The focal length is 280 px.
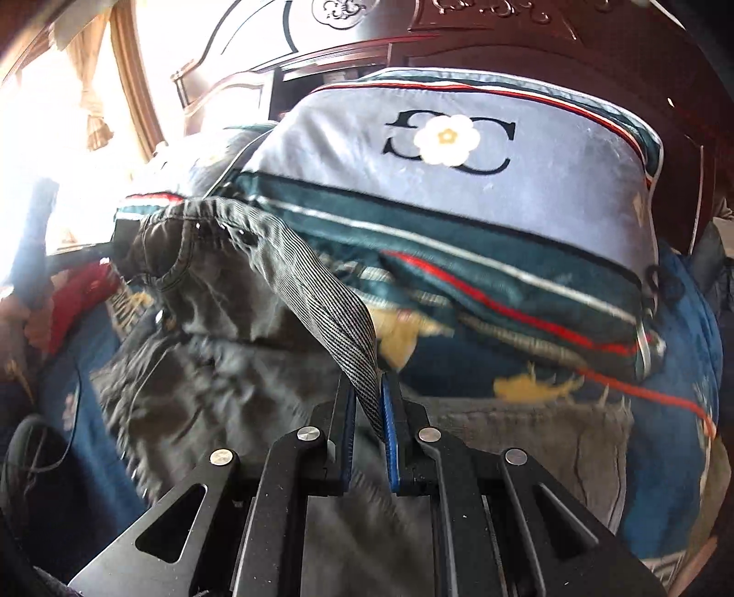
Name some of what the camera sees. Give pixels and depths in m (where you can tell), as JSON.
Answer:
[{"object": "pant legs", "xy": [229, 367], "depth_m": 0.262}, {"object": "bright window", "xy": [69, 115]}, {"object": "striped grey band", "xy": [320, 298]}]

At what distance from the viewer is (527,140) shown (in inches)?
9.95

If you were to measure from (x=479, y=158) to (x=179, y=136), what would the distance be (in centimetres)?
143.4

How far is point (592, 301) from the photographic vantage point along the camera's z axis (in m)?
0.208

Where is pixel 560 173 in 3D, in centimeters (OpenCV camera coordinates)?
(21.7, -14.8, 23.1)

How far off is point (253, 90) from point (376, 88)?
523 mm

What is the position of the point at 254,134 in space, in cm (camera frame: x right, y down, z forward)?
(-23.7, -37.4, 49.6)

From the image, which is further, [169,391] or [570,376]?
[169,391]

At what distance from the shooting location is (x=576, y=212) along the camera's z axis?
220 millimetres

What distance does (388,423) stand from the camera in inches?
3.21

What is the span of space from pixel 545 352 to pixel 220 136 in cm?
72.3

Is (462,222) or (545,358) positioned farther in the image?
(462,222)

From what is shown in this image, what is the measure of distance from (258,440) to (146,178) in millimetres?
800

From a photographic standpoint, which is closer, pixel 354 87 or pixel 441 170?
pixel 441 170

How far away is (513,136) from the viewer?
0.261 meters

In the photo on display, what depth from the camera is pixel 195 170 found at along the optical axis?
1.482ft

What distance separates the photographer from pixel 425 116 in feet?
1.055

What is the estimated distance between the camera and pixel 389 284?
1.055ft
